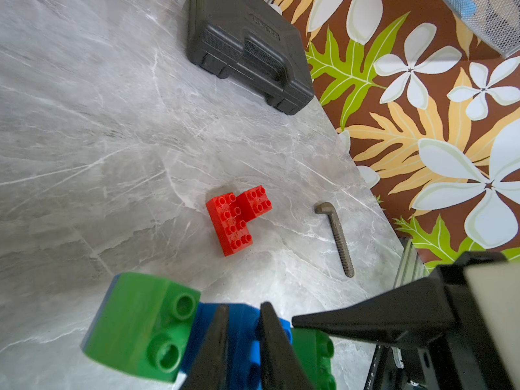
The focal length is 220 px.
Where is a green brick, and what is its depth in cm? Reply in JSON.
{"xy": [138, 332], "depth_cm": 8.2}
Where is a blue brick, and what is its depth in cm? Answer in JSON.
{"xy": [245, 378], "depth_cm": 8.8}
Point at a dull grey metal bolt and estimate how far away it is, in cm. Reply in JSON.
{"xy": [323, 208], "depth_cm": 38.6}
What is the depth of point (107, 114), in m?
0.23
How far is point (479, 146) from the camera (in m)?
0.44
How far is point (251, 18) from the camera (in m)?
0.36
